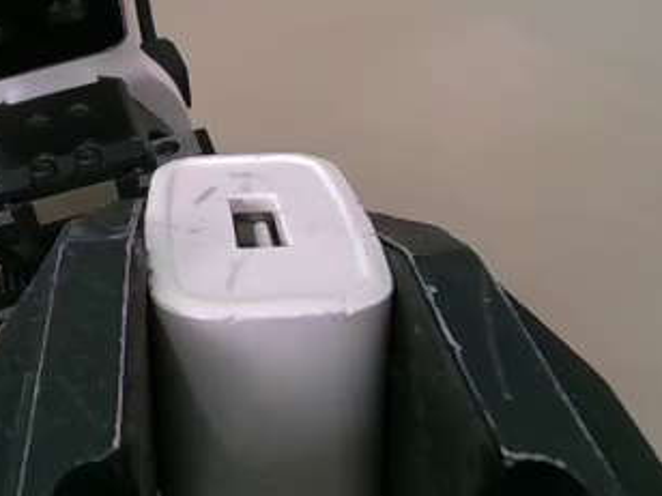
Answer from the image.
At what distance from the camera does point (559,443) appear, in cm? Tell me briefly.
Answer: Looks like 6.6cm.
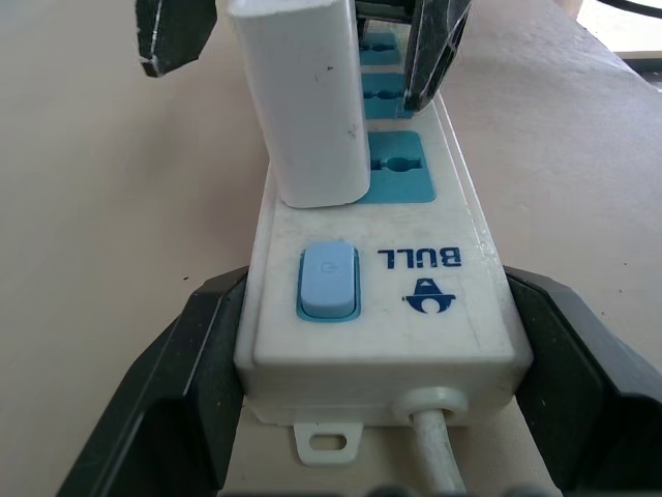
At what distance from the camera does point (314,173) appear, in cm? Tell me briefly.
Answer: Looks like 9.9cm.
